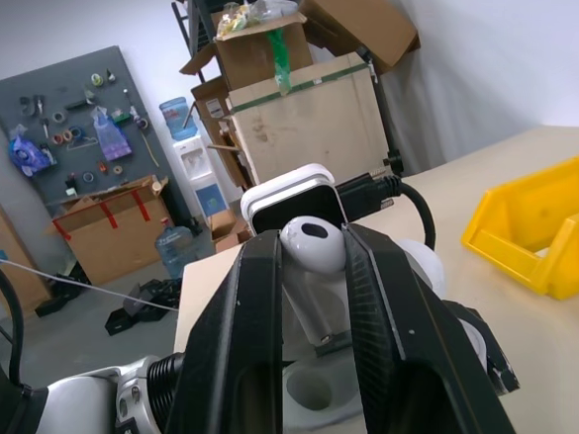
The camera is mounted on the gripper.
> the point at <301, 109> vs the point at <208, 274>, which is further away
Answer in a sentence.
Comparing the point at <301, 109> with the point at <208, 274>, the object at greater depth is the point at <301, 109>.
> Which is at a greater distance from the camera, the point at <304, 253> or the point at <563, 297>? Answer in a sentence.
Of the two, the point at <304, 253> and the point at <563, 297>, the farther is the point at <563, 297>.
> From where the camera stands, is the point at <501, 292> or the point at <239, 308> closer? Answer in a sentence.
Of the point at <501, 292> and the point at <239, 308>, nearest the camera position is the point at <239, 308>.
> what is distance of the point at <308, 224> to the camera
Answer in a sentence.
Looking through the camera, the point at <308, 224> is about 10.0 centimetres away.
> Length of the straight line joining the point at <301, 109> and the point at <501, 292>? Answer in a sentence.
Going straight from the point at <301, 109> to the point at <501, 292> covers 81.4 centimetres.
